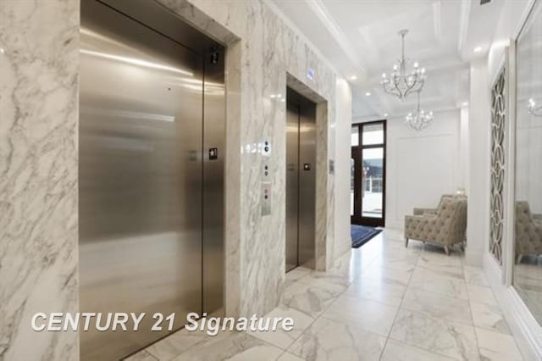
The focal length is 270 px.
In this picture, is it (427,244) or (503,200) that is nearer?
(503,200)

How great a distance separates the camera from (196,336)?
7.75 feet

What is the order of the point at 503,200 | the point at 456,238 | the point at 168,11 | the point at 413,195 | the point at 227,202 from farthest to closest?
the point at 413,195, the point at 456,238, the point at 503,200, the point at 227,202, the point at 168,11

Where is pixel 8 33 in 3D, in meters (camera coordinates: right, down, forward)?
(-1.17, -0.66, 1.18)

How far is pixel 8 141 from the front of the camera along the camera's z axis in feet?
3.92

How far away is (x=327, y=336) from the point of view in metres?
2.36

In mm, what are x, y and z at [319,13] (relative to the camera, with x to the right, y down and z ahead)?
(587, -2018, 3203)

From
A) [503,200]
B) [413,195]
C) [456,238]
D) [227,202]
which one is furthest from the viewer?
[413,195]

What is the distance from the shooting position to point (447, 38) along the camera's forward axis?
3.98 metres

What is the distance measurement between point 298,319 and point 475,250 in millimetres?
3661

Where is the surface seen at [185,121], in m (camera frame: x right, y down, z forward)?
(-0.80, -0.55, 2.48)

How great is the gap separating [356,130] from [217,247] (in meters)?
7.19

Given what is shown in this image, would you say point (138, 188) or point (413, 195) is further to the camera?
point (413, 195)

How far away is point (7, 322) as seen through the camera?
120cm

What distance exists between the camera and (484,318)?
2.70 m

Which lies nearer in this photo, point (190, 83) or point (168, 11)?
point (168, 11)

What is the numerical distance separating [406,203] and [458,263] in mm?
3402

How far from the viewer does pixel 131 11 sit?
2023mm

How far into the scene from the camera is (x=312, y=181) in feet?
13.7

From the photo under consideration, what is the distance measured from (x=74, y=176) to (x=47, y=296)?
1.98 feet

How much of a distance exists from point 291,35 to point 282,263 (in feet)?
8.98

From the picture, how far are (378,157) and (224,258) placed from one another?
23.3 feet

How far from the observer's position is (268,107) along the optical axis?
2.81 metres
